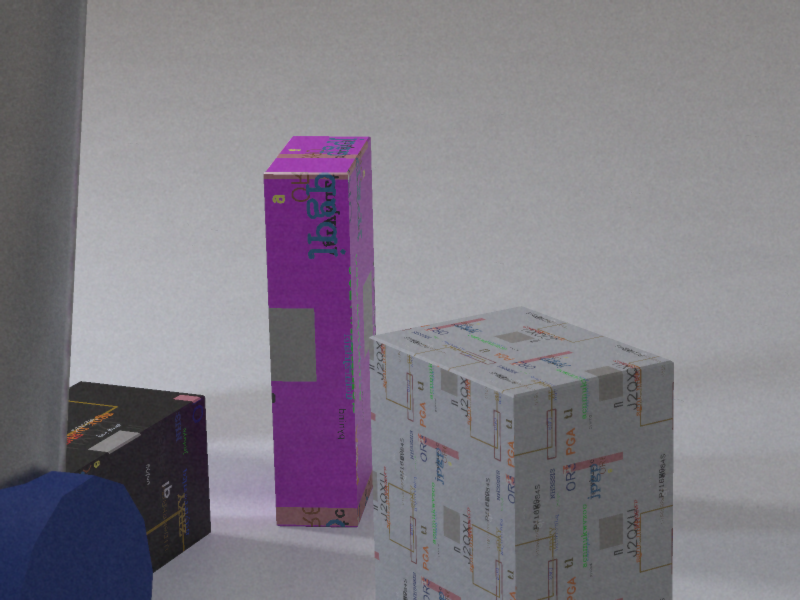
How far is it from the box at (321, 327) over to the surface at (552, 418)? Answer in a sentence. I get 0.351 m.
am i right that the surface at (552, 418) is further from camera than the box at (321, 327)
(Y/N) N
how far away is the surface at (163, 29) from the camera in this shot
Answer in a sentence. It's 2.622 m away.
